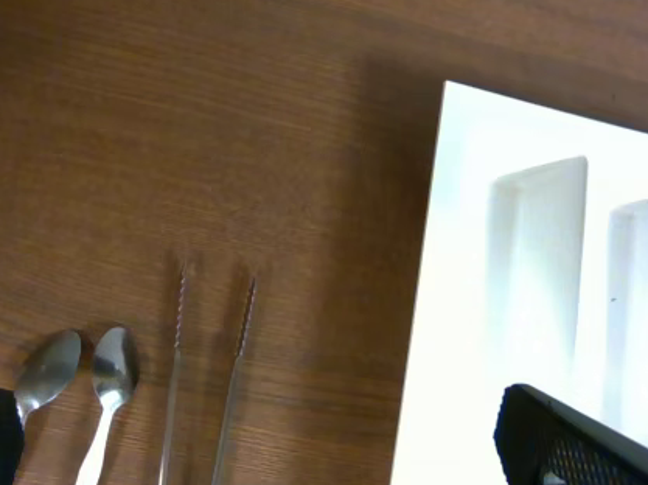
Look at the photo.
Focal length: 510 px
Question: I need the white handle at <90, 473> lined up with the gripper without moving the gripper. Should I move it left or right, as it appears in the image?
Answer: right

Question: which way do i move the gripper sideways to line up with the spoon at <52, 361>?
Answer: left

Question: Would the fingertips undershoot the level of the white handle at <90, 473> were the gripper moved 20 cm forward along its axis?
Answer: no

Question: Picture-wise, is the white handle at <90, 473> up or down from the spoon at <52, 361>?
Answer: down

